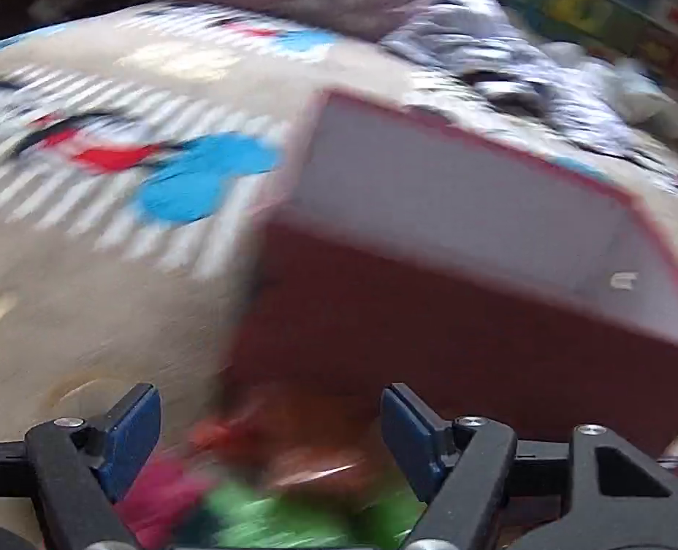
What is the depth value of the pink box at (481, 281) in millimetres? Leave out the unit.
217
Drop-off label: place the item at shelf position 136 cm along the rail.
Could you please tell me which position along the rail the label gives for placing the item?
The label gives a position of 136 cm along the rail.
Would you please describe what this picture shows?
A blurry view past a gripper's black and blue fingers shows an open dark red box with a grey interior, some colourful items in front of it, and a beige patterned fabric surface with crumpled cloth in the background.
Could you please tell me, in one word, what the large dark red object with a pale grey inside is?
Box
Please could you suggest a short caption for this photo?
Gripper near an open red box
